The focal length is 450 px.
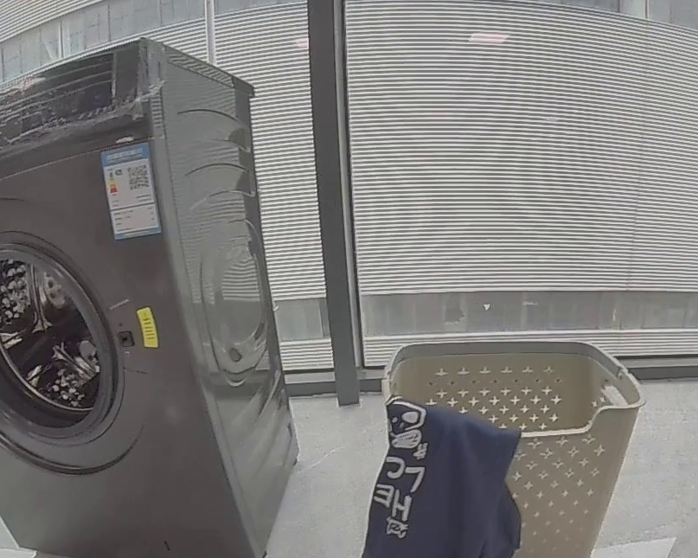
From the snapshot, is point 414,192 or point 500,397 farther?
point 414,192

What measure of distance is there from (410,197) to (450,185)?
0.118 metres

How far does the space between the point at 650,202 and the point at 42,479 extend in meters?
1.694

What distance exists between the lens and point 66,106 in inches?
21.09

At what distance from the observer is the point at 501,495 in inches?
21.12

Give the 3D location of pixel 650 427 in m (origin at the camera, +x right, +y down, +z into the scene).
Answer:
(0.822, 0.374, 1.006)

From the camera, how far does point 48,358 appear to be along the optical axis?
95.7 cm

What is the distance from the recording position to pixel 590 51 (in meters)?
1.148

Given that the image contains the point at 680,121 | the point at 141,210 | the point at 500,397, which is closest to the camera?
the point at 141,210

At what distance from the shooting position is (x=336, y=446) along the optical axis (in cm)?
110.1

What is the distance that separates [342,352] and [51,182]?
884mm

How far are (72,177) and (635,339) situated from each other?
5.139ft

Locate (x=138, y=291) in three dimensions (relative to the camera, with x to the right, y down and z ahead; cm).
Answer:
(-27.8, 0.7, 59.1)

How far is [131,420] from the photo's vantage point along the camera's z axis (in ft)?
2.137

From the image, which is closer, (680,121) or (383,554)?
(383,554)

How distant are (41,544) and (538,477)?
1004mm

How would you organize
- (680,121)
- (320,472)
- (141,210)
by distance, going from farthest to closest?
1. (680,121)
2. (320,472)
3. (141,210)

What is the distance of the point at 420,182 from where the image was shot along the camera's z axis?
1.291 metres

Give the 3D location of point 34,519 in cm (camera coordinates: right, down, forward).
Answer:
(-66.5, 43.4, 74.8)

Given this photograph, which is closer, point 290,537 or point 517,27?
point 290,537

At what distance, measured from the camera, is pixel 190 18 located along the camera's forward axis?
1.253 m

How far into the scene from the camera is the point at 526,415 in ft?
2.560

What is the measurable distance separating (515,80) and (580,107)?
0.672ft
